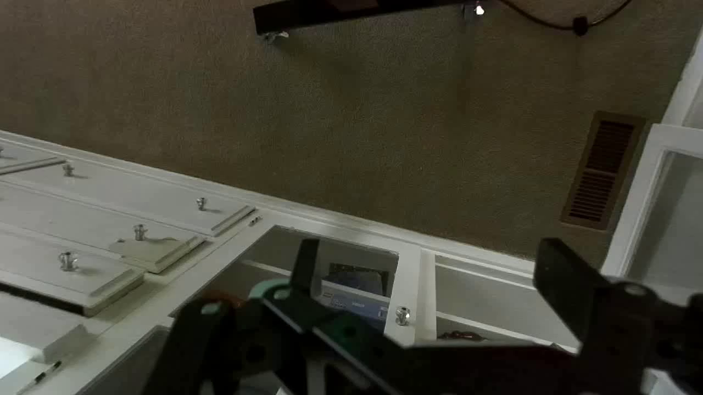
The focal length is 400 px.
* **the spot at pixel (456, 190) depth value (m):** 1.26
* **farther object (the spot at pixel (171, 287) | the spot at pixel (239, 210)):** spot at pixel (239, 210)
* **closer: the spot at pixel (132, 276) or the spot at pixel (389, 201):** spot at pixel (132, 276)
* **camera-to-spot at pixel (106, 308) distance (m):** 0.72
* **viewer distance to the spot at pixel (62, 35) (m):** 1.37
